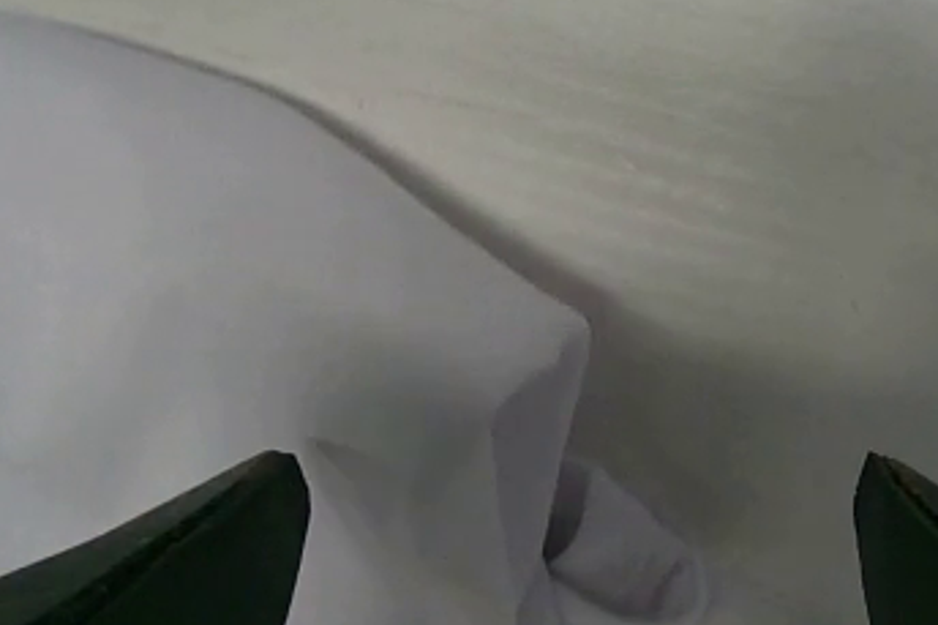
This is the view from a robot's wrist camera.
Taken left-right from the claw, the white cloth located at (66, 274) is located 9.9 centimeters to the left.
